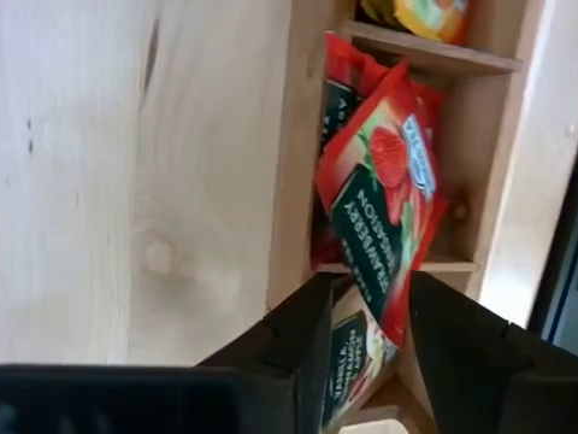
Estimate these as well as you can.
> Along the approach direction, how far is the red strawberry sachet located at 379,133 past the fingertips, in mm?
Close to 28 millimeters.
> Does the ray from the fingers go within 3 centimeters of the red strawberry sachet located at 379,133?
no
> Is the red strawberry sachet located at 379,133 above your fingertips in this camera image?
Yes.
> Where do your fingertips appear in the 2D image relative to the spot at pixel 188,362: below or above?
The fingertips appear above the spot at pixel 188,362 in the 2D image.
